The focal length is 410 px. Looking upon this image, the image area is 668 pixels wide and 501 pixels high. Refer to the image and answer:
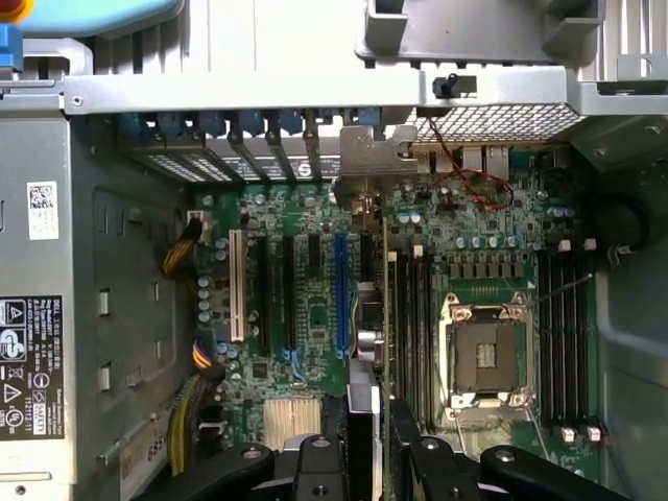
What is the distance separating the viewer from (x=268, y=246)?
0.33m

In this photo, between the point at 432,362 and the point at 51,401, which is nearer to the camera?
the point at 51,401

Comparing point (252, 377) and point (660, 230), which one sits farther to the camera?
point (252, 377)

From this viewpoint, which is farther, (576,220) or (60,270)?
(576,220)

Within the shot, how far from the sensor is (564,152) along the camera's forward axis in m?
0.31

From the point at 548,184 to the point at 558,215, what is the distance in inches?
1.09

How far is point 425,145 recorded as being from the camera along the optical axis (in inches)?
11.77

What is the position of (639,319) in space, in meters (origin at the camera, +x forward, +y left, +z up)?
(0.288, -0.217, -0.046)

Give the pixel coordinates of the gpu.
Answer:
(367, 314)

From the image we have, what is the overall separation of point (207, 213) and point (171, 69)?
13.7cm

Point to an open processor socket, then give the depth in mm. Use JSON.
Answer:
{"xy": [483, 354], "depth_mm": 330}

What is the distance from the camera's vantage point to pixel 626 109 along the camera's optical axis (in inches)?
7.76

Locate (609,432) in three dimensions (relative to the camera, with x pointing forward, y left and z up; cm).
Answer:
(31.9, -21.7, -13.9)

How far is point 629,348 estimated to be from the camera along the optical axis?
0.974ft

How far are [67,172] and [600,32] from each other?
424 millimetres

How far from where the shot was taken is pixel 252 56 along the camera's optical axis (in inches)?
13.78

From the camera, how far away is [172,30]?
349mm

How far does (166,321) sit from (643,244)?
13.32 inches

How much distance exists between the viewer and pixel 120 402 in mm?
223
